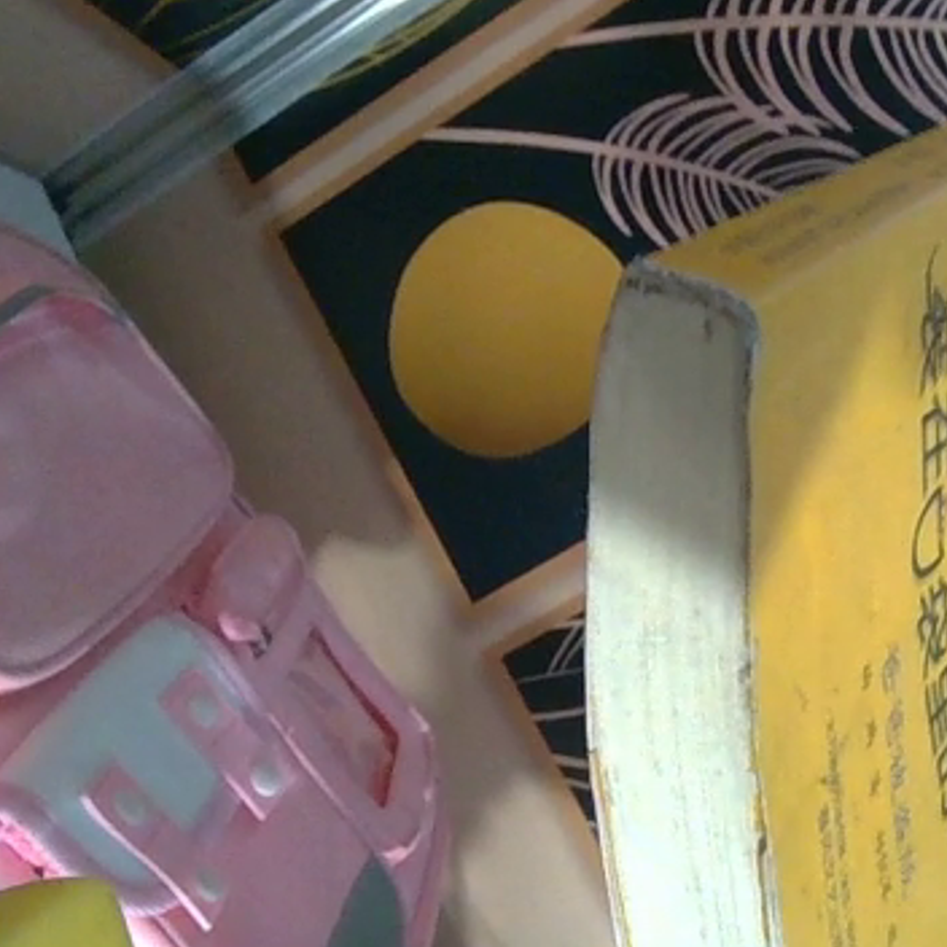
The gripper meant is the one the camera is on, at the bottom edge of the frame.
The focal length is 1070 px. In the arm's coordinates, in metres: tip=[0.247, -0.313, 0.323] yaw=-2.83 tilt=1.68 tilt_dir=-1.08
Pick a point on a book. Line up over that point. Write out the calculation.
Book: pixel (902, 706)
Going straight down, the gripper lands: left of the picture
Error right in the picture ≈ 0.015 m
Error up in the picture ≈ 0.047 m
Picture right, in the arm's axes = (cos(yaw), sin(yaw)) = (cos(-2.83), sin(-2.83)) = (-0.952, -0.307)
Picture up, in the arm's axes = (-sin(yaw), cos(yaw)) = (0.307, -0.952)
Move = error right × picture right + error up × picture up = 0.015 × (-0.952, -0.307) + 0.047 × (0.307, -0.952) = (0.000, -0.049) m
Target = tip + move = (0.247, -0.313) + (0.000, -0.049) = (0.247, -0.362) m
Length of the move = √(0.000² + (-0.049)²) = 0.049 m
Lined up to begin with (within 0.02 m)? 0.049 ≥ 0.02, so no
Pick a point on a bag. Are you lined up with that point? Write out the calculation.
Bag: pixel (71, 571)
Going straight down, the gripper lands: left of the picture
Error right in the picture ≈ -0.066 m (measured parallel to the ground, though from here the point appears right of the landing spot)
Error up in the picture ≈ 0.252 m
Picture right, in the arm's axes = (cos(yaw), sin(yaw)) = (cos(-2.83), sin(-2.83)) = (-0.952, -0.307)
Picture up, in the arm's axes = (-sin(yaw), cos(yaw)) = (0.307, -0.952)
Move = error right × picture right + error up × picture up = -0.066 × (-0.952, -0.307) + 0.252 × (0.307, -0.952) = (0.140, -0.220) m
Target = tip + move = (0.247, -0.313) + (0.140, -0.220) = (0.387, -0.533) m
Length of the move = √(0.140² + (-0.220)²) = 0.261 m
Lined up (within 0.02 m)? 0.261 ≥ 0.02, so no
